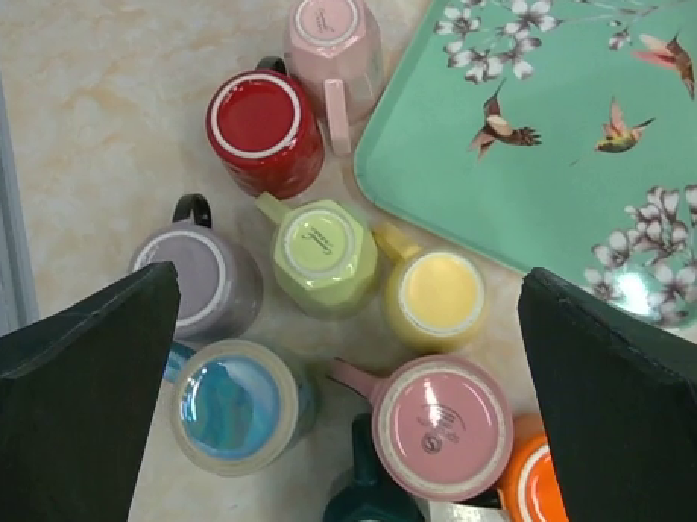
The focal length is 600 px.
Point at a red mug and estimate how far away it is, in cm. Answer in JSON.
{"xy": [264, 131], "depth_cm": 45.0}
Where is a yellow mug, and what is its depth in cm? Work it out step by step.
Location: (436, 298)
Edges: (384, 292), (481, 277)
Size in the image = √((481 − 384)² + (292 − 277)²) = 98 px
Physical size ≈ 6.6 cm
Depth = focal length × physical size ÷ size in the image = 600 × 6.6 ÷ 98 = 40.4 cm
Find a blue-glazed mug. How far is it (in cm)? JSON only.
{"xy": [236, 404], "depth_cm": 37.4}
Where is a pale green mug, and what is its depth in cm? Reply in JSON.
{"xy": [321, 255], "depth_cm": 39.7}
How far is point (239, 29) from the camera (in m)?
0.571
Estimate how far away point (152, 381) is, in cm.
13.3
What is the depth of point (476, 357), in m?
0.476
